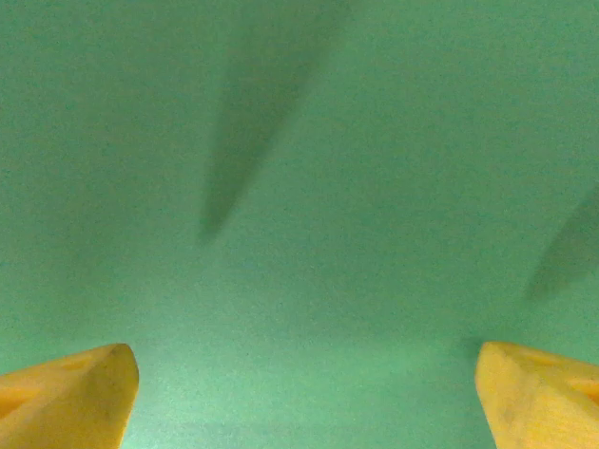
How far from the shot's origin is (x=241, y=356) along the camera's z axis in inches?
4.10

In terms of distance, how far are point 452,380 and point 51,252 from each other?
0.372 ft

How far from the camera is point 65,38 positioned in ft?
0.269

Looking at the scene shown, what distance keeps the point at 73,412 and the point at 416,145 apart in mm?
89

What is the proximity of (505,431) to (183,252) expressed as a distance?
0.282ft

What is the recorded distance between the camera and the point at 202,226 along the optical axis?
9.3cm

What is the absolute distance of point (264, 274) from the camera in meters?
0.096

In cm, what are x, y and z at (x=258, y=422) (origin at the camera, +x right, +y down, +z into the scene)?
(-1.2, 5.9, 11.1)

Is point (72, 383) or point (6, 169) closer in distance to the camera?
point (72, 383)

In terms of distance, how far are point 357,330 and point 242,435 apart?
0.050 m

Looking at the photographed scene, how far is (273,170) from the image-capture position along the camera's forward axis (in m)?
0.088

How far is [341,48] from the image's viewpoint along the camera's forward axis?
0.079m

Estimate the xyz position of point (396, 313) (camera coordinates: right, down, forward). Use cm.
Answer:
(2.5, 2.3, 9.7)

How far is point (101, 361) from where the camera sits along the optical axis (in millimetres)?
81

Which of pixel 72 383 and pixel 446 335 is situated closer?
pixel 72 383

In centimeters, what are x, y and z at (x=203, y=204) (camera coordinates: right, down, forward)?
(-2.3, -0.5, 9.2)

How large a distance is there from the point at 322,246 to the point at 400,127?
3.3cm

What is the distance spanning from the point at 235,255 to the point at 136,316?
0.034 meters

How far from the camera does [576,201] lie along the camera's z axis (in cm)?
8.6

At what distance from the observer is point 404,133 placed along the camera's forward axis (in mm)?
84
